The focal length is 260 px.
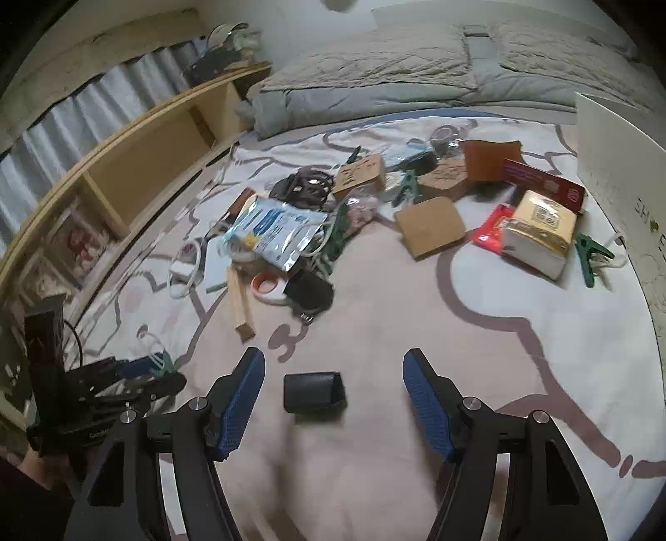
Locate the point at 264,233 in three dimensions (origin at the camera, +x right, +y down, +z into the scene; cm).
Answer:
(-6.8, -5.1, 23.8)

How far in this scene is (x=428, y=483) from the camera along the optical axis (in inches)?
3.68

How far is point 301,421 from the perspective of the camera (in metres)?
0.139

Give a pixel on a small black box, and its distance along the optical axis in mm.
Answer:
(314,392), 131 mm

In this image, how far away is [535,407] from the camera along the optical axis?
95mm

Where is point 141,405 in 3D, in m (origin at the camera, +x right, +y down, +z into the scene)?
(-0.150, 0.093, 0.142)

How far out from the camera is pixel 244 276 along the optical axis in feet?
0.837

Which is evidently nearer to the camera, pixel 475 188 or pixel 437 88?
pixel 475 188

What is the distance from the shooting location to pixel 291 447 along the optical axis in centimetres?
12.8

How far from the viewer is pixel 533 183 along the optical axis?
0.164 m

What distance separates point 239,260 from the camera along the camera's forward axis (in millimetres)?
242

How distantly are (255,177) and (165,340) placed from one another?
1.152 ft

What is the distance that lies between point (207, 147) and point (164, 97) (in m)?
0.363

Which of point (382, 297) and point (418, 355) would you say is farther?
point (382, 297)

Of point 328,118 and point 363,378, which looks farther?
point 328,118

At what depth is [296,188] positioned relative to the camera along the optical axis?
0.265m

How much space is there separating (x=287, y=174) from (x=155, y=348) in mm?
349

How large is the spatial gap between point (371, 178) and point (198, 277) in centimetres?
23.5
